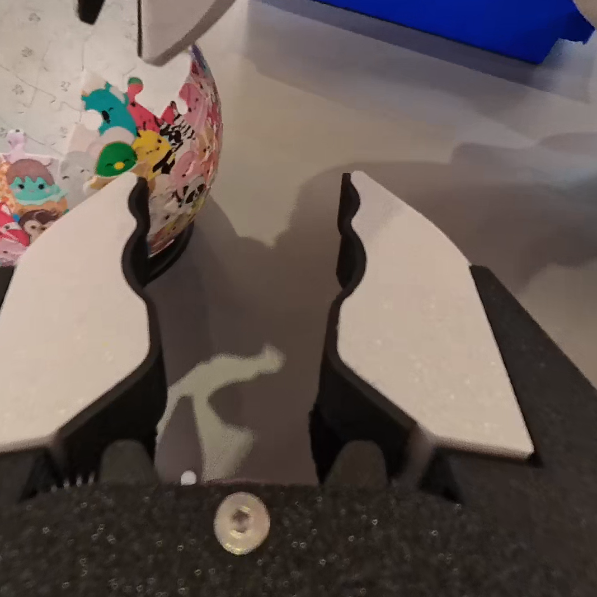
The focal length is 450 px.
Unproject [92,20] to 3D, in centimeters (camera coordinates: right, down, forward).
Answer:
(-6.2, -8.4, 11.7)

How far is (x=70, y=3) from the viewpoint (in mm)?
150

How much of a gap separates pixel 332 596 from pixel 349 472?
14 mm

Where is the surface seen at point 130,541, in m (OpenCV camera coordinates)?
(-0.018, 0.025, 0.052)

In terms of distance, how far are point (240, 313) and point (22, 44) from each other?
144 millimetres

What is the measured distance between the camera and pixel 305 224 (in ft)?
0.81

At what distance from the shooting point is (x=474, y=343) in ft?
0.27

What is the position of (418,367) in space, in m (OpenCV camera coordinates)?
(0.018, 0.009, 0.076)

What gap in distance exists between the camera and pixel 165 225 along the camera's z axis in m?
0.17

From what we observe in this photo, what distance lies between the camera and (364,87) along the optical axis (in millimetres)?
312

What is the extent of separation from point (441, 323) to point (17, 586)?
0.221ft

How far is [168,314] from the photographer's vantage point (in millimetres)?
216

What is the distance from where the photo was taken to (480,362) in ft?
0.26

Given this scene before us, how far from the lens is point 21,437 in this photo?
0.06 metres

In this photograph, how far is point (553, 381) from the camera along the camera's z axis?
77mm
